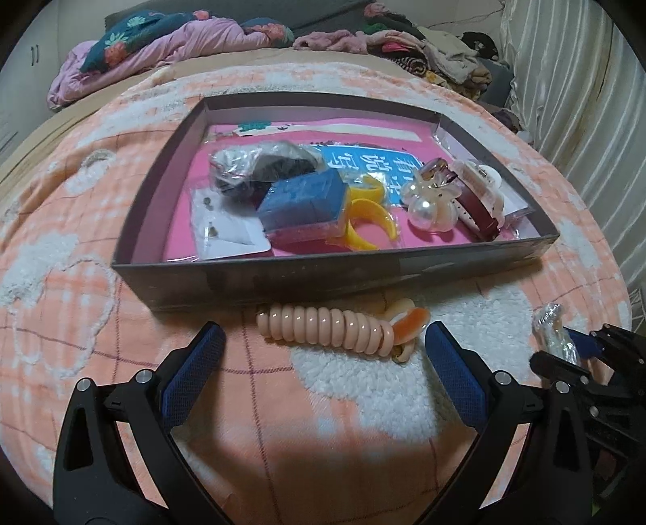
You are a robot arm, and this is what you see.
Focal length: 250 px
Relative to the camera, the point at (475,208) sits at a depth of 15.3 cm.
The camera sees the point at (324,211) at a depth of 11.8 cm.
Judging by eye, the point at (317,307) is 12.1 cm from the camera.
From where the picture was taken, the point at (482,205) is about 15.2 cm away.
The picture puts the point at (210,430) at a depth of 8.0 cm.
